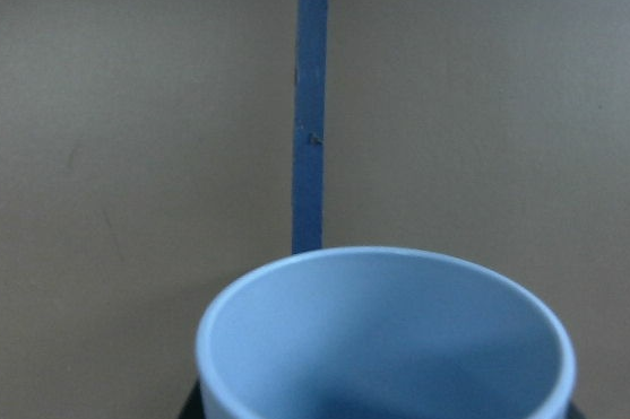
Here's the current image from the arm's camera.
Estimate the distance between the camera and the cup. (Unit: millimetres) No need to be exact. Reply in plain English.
In camera coordinates, the cup has a depth of 150 mm.
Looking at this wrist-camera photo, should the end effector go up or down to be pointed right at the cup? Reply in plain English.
Per the wrist feed, pointing the jaws at the cup needs a move up.
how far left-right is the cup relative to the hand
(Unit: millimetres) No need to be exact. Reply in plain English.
Centering the tool tip on the cup calls for a sideways translation of 5 mm left.
